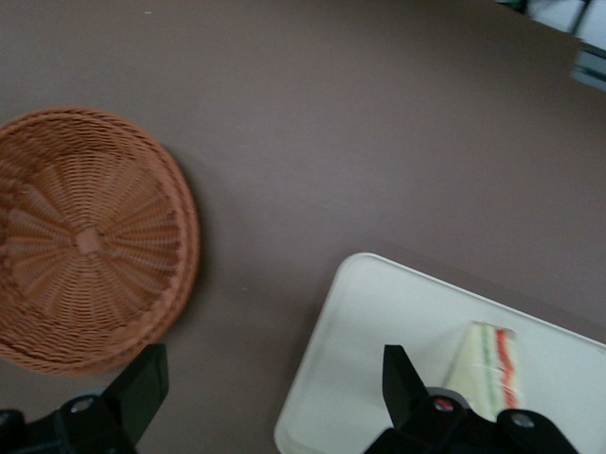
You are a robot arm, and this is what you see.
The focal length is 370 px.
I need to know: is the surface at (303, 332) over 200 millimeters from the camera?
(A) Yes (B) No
(A) Yes
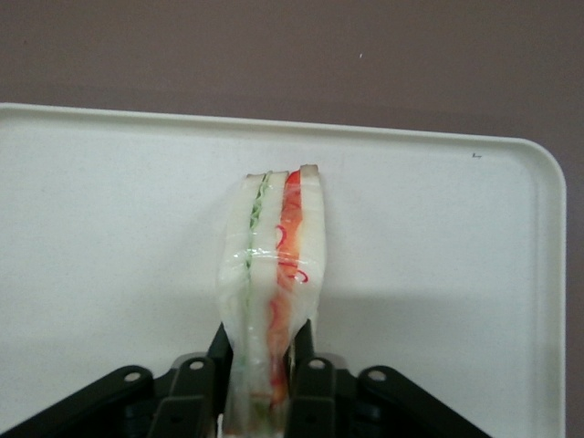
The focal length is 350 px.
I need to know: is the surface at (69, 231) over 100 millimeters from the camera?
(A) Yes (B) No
(A) Yes
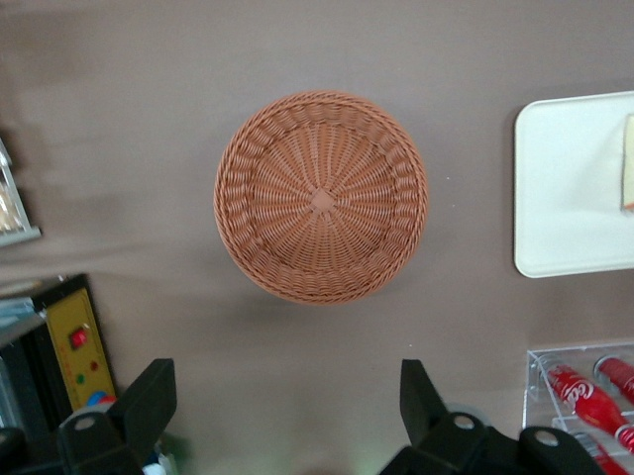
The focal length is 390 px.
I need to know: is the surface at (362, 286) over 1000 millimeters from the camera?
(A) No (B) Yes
(A) No
